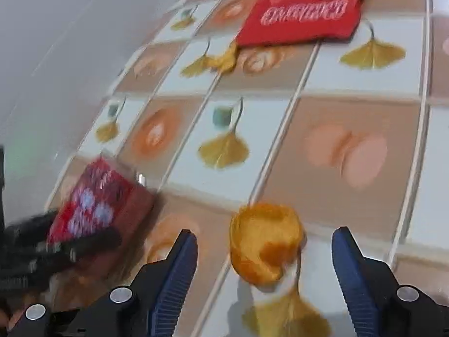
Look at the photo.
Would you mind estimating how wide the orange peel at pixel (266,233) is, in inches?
1.5 inches

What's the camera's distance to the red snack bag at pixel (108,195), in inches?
7.7 inches

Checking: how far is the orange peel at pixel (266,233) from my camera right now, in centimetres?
16.0 centimetres

